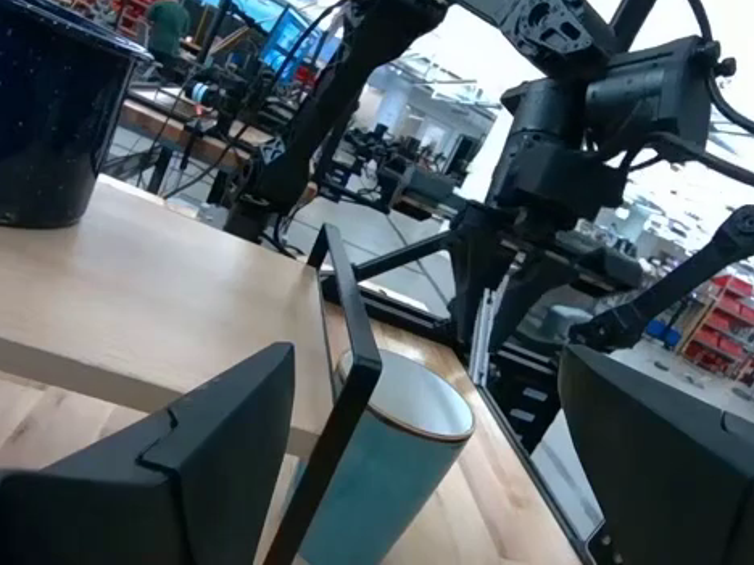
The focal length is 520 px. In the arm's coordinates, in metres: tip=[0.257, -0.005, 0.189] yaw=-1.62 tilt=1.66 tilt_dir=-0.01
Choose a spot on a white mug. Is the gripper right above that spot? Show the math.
White mug: pixel (395, 445)
Going straight down, the gripper lands: below the image
Error right in the image ≈ 0.042 m
Error up in the image ≈ 0.160 m
Image right, in the arm's axes = (cos(yaw), sin(yaw)) = (cos(-1.62), sin(-1.62)) = (-0.049, -0.999)
Image up, in the arm's axes = (-sin(yaw), cos(yaw)) = (0.999, -0.049)
Move = error right × image right + error up × image up = 0.042 × (-0.049, -0.999) + 0.160 × (0.999, -0.049) = (0.158, -0.050) m
New position = tip + move = (0.257, -0.005) + (0.158, -0.050) = (0.415, -0.055) m
Length of the move = √(0.158² + (-0.050)²) = 0.166 m
Lined up (within 0.02 m)? 0.166 ≥ 0.02, so no
